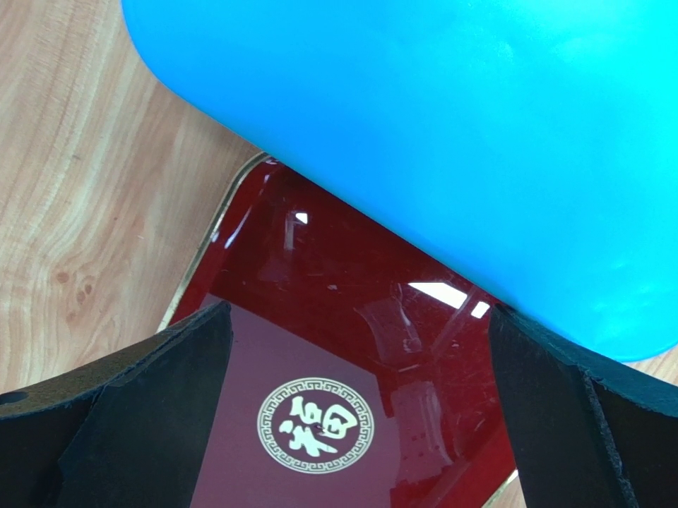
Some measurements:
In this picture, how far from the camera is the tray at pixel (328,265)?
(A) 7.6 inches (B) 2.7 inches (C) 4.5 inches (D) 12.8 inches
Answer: A
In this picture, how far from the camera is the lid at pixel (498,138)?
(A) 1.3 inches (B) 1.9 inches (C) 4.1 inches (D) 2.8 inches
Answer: C
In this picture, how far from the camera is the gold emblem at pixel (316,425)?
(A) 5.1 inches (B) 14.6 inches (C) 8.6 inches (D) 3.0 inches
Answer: C
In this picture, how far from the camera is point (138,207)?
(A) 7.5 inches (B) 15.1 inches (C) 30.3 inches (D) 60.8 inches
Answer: A
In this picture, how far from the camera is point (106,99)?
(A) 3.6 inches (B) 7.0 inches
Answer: B
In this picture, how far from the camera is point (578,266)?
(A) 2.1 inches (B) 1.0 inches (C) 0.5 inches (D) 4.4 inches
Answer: D
